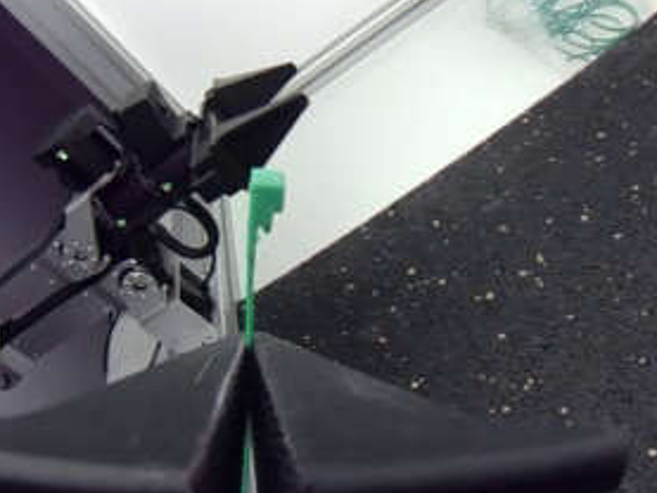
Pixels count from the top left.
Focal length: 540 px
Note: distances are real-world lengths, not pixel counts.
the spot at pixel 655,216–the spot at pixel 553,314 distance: 112 mm
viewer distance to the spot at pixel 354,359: 460 mm
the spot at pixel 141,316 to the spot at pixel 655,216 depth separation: 148 mm
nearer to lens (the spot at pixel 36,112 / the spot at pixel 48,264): The spot at pixel 48,264
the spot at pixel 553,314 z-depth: 376 mm
